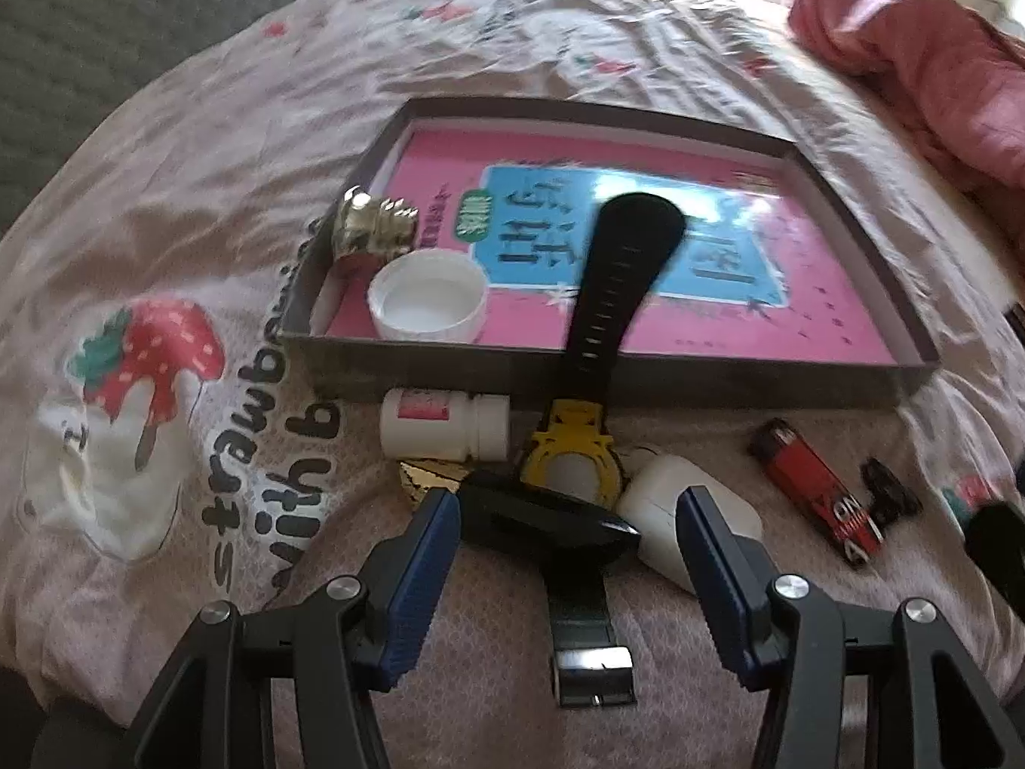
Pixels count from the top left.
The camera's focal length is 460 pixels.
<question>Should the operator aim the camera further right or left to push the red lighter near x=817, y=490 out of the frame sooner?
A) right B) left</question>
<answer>B)</answer>
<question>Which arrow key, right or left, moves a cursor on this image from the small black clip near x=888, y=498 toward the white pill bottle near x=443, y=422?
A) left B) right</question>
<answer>A)</answer>
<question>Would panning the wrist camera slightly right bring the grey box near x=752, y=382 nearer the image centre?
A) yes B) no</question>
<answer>A)</answer>
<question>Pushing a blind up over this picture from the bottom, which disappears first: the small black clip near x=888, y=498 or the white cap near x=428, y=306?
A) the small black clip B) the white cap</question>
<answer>A)</answer>
